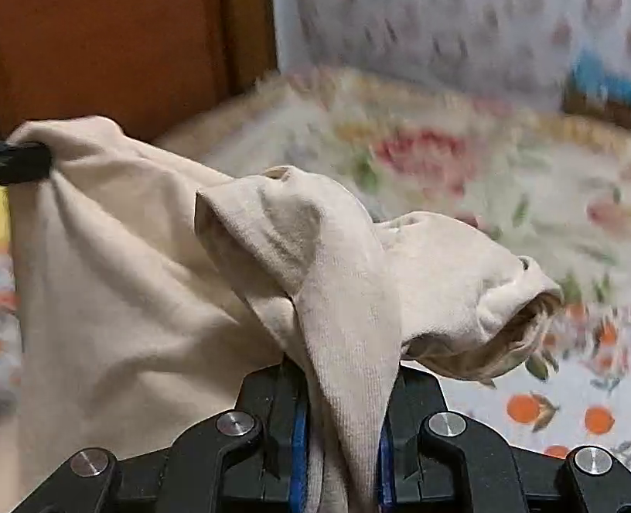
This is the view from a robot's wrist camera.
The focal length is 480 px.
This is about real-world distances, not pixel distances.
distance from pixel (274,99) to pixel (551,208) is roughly 2.6 feet
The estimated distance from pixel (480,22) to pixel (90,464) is 6.4 feet.
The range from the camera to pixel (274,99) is 4.2 feet.
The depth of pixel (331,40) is 6.6 feet.
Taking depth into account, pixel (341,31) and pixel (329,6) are 0.4 feet apart.
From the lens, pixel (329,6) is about 6.3 feet away.
